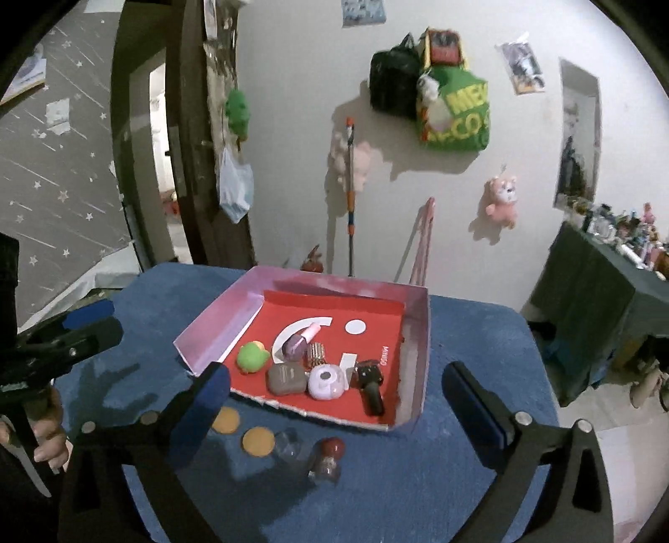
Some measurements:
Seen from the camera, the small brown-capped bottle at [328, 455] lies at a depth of 21 cm.
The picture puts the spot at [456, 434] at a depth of 23 cm.
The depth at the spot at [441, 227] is 123 cm.
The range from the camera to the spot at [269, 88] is 110 cm.
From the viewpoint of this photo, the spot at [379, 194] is 125 cm away.
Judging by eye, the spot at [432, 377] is 32 cm from the camera.
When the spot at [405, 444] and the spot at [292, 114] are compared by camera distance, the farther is the spot at [292, 114].
